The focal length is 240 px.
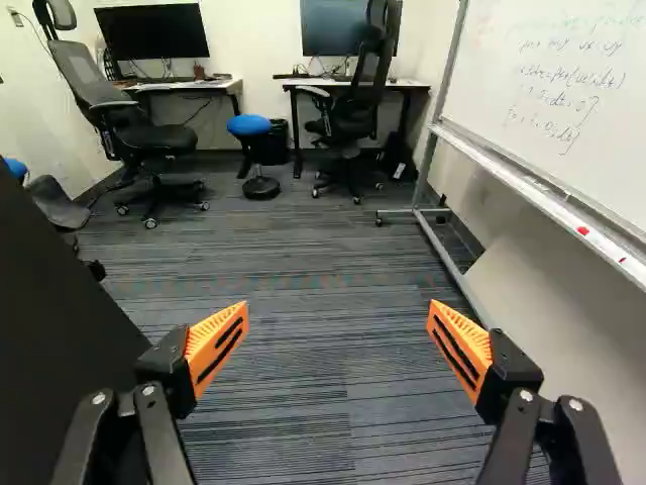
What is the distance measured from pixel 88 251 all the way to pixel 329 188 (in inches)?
70.51

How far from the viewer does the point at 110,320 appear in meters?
0.672

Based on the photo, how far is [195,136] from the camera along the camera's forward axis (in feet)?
5.709

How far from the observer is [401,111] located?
245.4 cm

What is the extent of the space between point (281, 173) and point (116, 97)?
1.300 m

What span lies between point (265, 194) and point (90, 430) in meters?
2.081

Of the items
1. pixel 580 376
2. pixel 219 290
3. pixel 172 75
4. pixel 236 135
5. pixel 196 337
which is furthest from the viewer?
pixel 172 75

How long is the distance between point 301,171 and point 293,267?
142.7cm

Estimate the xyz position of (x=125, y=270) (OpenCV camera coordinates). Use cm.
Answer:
(-120.1, 10.3, 139.2)

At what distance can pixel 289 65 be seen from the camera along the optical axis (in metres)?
2.262

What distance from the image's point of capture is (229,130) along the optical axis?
170.7 centimetres

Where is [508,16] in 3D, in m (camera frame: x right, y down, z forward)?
(0.638, -0.851, 0.837)

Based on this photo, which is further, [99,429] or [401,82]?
[401,82]

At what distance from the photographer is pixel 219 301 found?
123.8cm

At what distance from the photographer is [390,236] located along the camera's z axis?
1.671 meters

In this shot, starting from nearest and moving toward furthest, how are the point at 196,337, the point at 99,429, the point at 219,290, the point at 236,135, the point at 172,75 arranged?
the point at 99,429, the point at 196,337, the point at 219,290, the point at 236,135, the point at 172,75

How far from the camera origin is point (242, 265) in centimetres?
144.1

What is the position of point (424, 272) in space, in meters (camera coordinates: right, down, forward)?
(0.544, 0.115, 1.409)

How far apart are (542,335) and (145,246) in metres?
2.143

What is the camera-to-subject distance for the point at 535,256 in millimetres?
933

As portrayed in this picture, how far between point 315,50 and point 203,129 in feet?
4.661

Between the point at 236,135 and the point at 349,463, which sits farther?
the point at 236,135

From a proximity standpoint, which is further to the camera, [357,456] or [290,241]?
[290,241]
